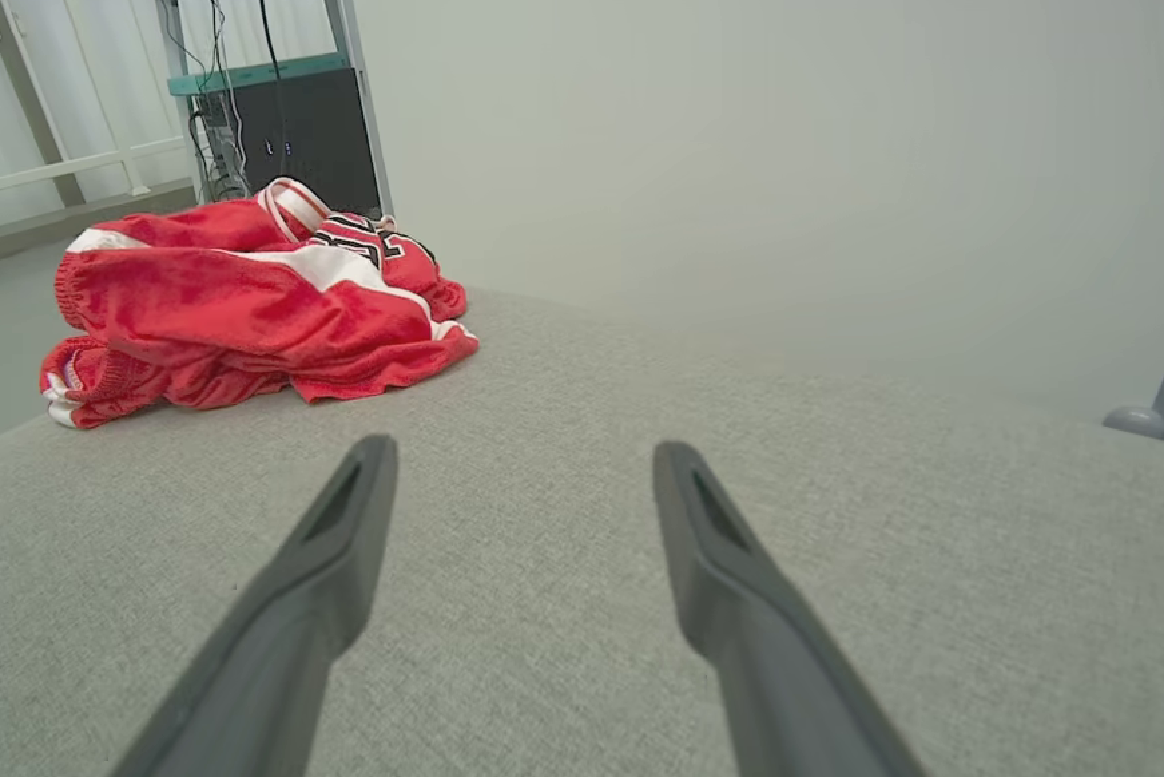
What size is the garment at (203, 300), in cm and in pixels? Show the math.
True span ~ 22.2 cm
Endpoints: (63, 316), (439, 275)
Span in the image = sqrt((439 - 63)**2 + (316 - 275)**2) = 378 px
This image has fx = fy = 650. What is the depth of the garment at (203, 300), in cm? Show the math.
Distance = focal length * true span / span in the image = 650 * 22.2 / 378 = 38.2 cm
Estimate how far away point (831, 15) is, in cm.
53.7
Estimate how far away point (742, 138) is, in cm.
63.2
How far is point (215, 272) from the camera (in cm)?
36.1
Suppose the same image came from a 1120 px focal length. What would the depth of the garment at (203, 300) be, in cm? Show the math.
Distance = focal length * true span / span in the image = 1120 * 22.2 / 378 = 65.8 cm
